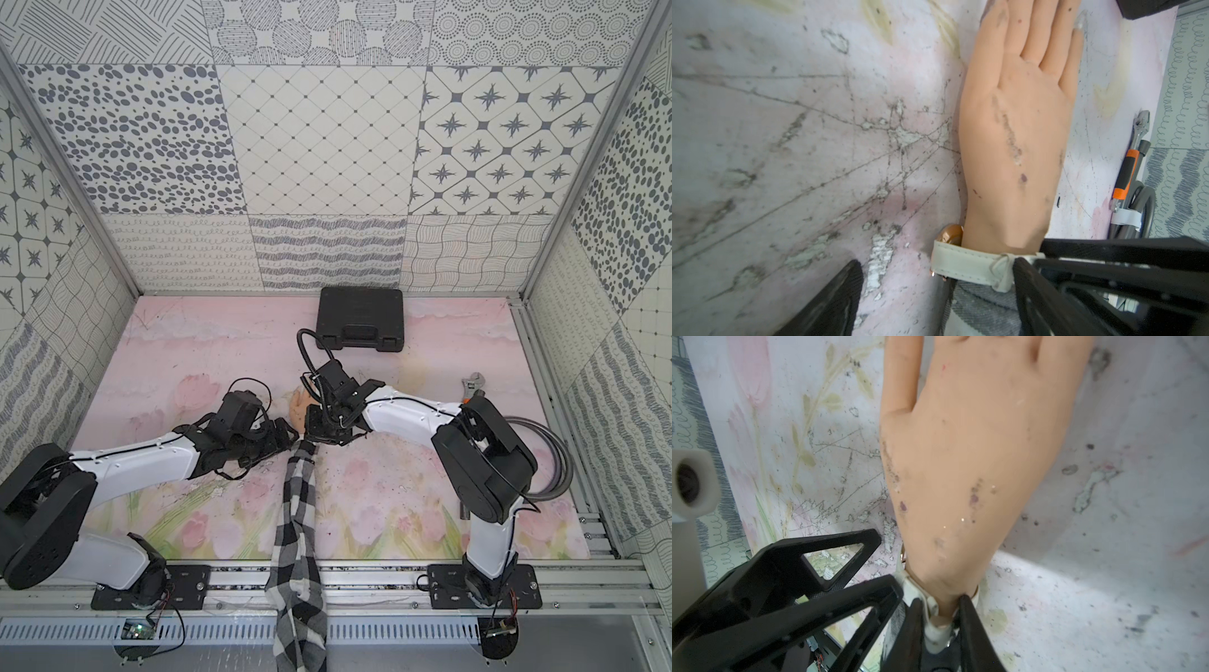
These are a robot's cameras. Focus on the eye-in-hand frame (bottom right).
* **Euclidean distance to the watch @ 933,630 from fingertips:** 0.01 m.
